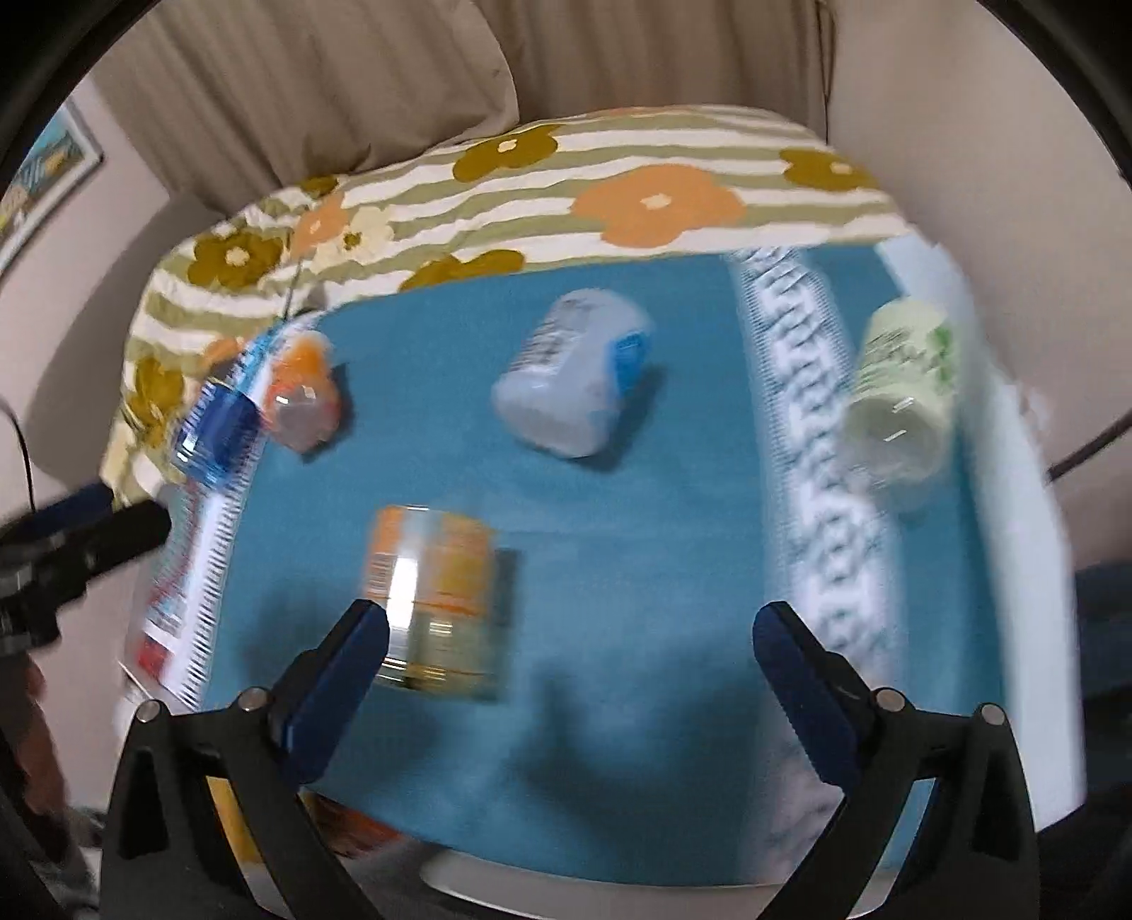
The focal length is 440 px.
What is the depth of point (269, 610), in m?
0.24
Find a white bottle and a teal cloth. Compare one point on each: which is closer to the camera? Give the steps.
White bottle: at (559, 397), depth ≈ 19.3 cm
Teal cloth: at (615, 759), depth ≈ 17.1 cm
Compare the depths: 17.1 < 19.3
Answer: teal cloth
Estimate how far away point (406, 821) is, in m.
0.17
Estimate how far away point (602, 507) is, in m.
0.23
